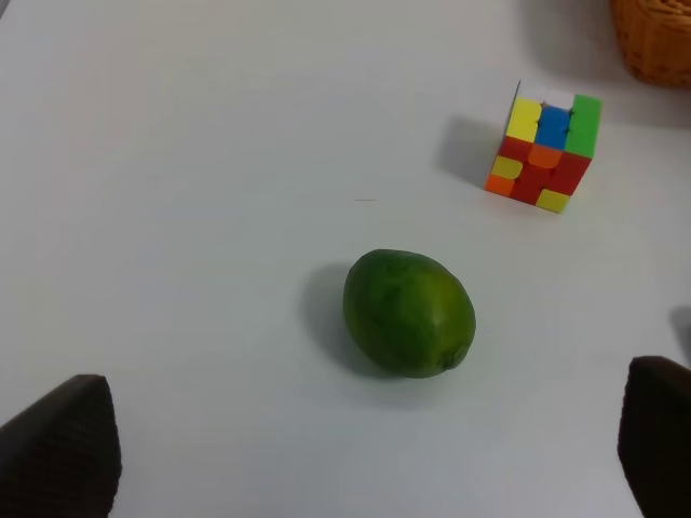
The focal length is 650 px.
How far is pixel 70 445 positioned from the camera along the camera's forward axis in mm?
104

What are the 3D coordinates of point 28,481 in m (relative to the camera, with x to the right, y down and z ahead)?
(-0.044, 0.031, 0.093)

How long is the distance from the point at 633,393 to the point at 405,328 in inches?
5.23

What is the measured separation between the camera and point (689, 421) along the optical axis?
97mm

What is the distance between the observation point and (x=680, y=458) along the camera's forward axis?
97mm

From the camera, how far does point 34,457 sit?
94mm

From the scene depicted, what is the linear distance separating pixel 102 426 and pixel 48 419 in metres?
0.016

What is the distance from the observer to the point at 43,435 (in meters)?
0.096

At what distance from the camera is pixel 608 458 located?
0.256m

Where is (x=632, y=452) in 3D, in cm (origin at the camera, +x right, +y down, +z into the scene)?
(5.0, 3.3, 11.3)

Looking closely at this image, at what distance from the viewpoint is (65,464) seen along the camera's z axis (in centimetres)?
10.2

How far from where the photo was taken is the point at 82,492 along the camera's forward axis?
10.8cm
